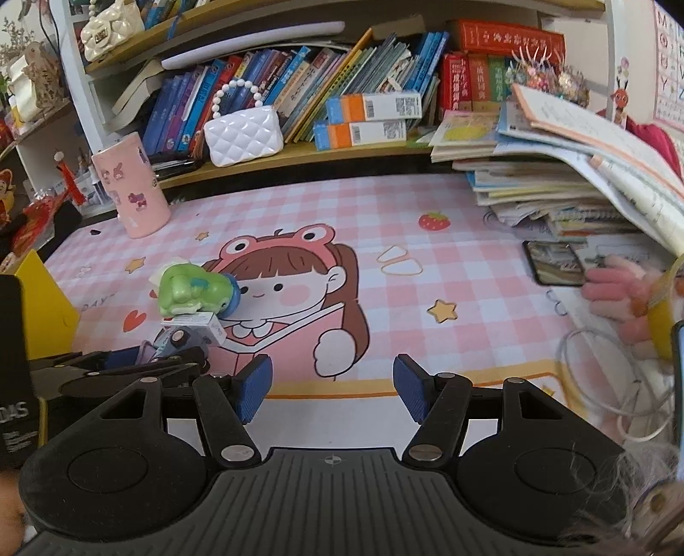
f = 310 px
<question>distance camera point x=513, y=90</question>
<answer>Approximately 32.9 cm</answer>
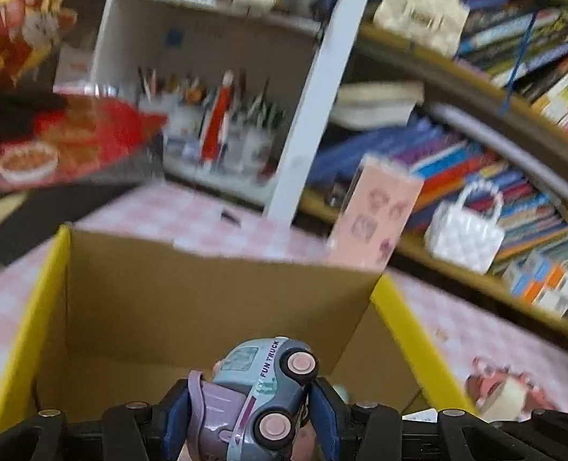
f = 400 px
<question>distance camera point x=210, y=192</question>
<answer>Approximately 66.5 cm</answer>
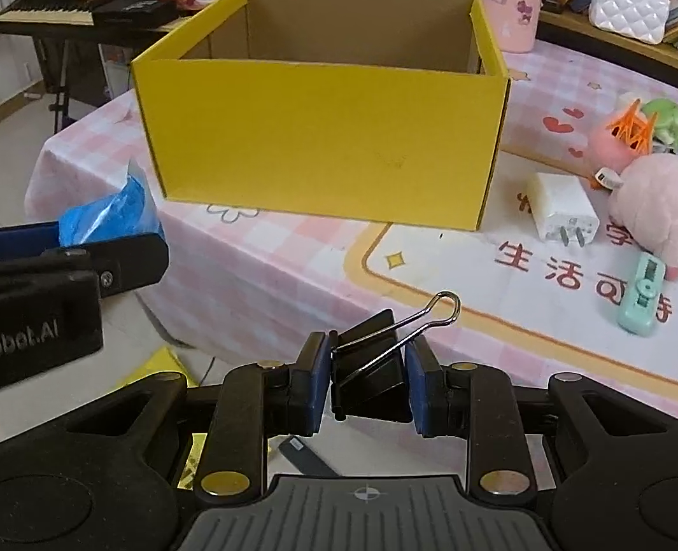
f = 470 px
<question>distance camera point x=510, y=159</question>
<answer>Approximately 38.8 cm</answer>
